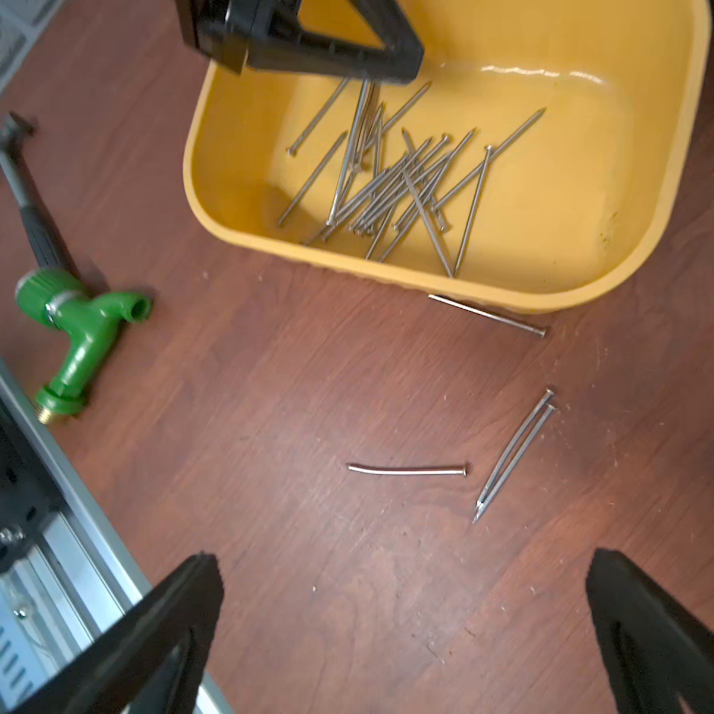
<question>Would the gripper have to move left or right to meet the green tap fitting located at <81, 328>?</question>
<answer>Left</answer>
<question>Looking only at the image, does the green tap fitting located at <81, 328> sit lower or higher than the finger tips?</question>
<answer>Higher</answer>
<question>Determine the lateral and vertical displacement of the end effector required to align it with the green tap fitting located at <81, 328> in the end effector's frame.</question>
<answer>23 cm to the left / 3 cm down</answer>
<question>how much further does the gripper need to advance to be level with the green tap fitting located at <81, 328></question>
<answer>20 cm</answer>
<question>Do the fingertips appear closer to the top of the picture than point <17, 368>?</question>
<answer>No</answer>
